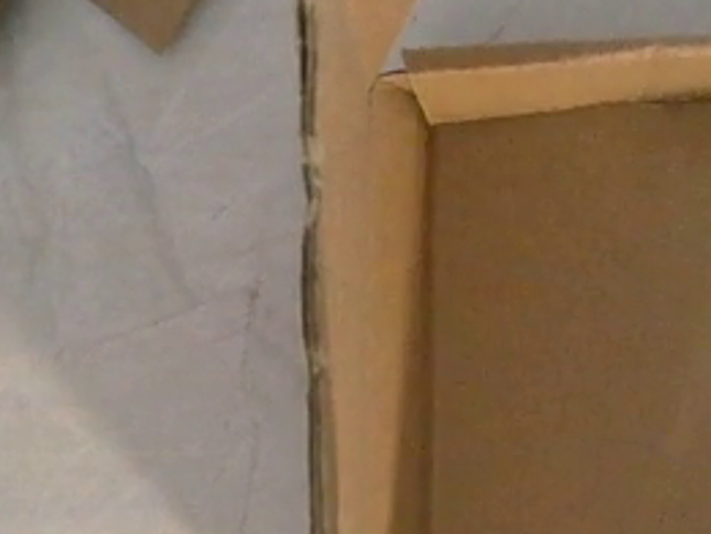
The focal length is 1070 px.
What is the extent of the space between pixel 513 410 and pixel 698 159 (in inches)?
2.97

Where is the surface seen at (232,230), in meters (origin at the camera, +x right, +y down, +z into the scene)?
(-0.032, -0.009, 0.285)

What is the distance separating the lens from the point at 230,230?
0.936 ft

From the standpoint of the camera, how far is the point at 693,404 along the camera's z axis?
0.27m

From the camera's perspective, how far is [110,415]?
0.30 m

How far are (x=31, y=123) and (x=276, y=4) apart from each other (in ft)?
0.24

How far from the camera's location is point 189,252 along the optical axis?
28.7 centimetres

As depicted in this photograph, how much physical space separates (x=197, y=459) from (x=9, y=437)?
56mm

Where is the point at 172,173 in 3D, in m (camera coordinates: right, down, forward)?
(-0.048, -0.024, 0.285)

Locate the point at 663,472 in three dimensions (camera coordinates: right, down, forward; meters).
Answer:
(0.079, 0.053, 0.272)

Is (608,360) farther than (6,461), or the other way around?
(6,461)

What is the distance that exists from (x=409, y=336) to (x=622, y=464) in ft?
0.21

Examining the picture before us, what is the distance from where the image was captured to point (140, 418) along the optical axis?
29.4 centimetres

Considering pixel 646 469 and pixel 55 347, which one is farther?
pixel 55 347

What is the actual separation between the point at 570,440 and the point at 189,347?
104 mm

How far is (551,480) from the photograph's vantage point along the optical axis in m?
0.28

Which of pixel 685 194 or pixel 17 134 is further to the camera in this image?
pixel 17 134

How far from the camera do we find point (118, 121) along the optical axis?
28.5cm

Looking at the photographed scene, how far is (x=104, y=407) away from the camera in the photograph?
0.29 m

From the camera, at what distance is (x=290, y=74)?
27.9 centimetres

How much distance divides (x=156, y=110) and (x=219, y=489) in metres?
0.10
